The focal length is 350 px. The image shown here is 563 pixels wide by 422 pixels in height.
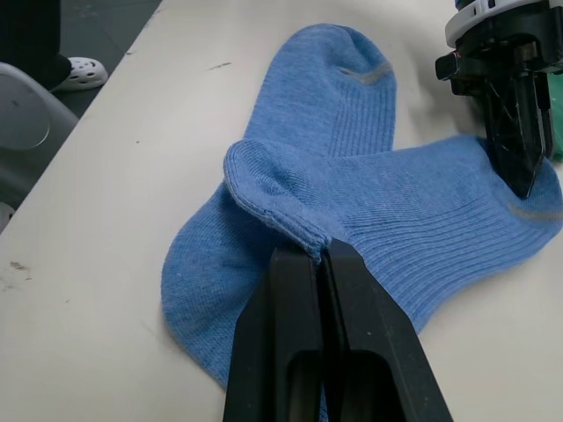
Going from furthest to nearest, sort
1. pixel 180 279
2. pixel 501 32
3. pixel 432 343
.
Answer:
pixel 501 32 → pixel 432 343 → pixel 180 279

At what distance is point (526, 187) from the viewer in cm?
19.8

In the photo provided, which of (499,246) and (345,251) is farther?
(499,246)

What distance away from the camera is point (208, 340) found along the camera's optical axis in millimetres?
105

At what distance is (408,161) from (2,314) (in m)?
0.181

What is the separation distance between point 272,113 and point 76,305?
120 millimetres

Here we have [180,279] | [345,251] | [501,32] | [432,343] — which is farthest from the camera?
[501,32]

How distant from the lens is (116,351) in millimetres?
108

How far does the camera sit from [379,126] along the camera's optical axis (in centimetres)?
19.5

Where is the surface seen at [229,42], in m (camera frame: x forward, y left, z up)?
(0.202, 0.031, 0.098)

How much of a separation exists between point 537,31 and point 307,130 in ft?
0.456

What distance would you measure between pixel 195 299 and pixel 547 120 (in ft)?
0.753

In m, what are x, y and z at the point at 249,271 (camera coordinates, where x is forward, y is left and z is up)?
(0.115, 0.011, -0.021)

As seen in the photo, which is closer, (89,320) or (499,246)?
(89,320)

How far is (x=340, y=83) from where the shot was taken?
0.207m

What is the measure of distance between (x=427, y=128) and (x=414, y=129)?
0.47 inches

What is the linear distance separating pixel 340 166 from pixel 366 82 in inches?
3.24

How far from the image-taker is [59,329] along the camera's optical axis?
0.350ft

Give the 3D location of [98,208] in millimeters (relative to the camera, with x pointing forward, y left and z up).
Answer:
(129, 69, 0)

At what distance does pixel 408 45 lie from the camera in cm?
27.2

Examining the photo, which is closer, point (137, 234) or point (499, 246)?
point (137, 234)

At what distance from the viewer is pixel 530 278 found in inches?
7.69

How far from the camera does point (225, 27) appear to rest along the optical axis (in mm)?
208
